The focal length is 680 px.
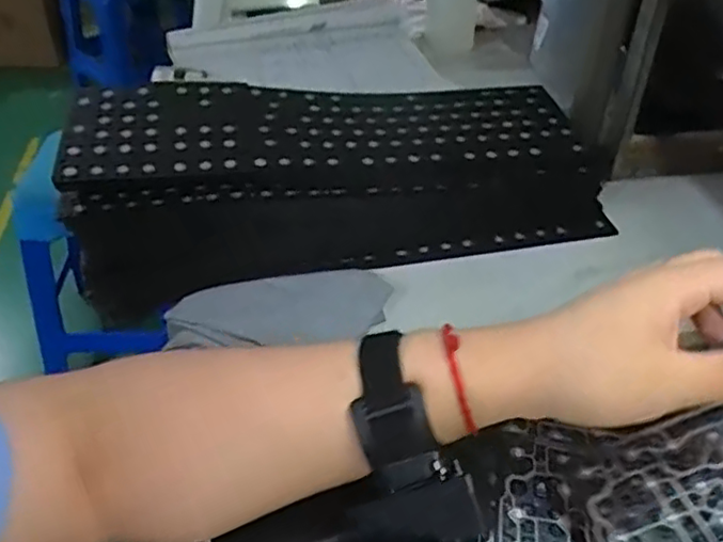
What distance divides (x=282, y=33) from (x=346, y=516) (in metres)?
0.679

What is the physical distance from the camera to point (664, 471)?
333 mm

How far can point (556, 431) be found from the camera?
404 millimetres

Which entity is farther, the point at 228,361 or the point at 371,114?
the point at 371,114

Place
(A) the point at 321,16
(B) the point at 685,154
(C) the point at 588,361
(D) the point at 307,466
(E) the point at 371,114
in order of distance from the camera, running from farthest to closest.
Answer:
1. (A) the point at 321,16
2. (B) the point at 685,154
3. (E) the point at 371,114
4. (D) the point at 307,466
5. (C) the point at 588,361

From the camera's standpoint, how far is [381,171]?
0.568 metres

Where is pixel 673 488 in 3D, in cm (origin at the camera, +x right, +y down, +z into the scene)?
(15.0, 10.5, 32.6)

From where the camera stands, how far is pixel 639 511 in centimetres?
32.4

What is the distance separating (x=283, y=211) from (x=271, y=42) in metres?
0.392

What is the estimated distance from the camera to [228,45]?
827mm

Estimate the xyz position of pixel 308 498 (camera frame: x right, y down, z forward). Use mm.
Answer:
(-29, 123, 365)

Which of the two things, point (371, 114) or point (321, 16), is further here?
point (321, 16)

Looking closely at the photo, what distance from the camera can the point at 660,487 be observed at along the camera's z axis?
1.078 feet

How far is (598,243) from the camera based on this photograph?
1.935 feet

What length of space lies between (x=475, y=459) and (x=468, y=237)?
0.800ft

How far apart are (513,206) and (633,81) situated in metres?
0.158

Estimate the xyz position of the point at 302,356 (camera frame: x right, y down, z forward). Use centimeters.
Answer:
(-3.1, 4.5, 35.3)

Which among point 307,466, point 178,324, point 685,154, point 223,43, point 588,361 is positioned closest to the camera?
point 588,361

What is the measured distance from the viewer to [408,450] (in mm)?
334

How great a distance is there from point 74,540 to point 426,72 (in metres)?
0.711

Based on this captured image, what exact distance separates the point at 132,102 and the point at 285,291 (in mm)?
223

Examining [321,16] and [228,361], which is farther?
[321,16]

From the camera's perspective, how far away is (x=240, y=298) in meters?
0.509
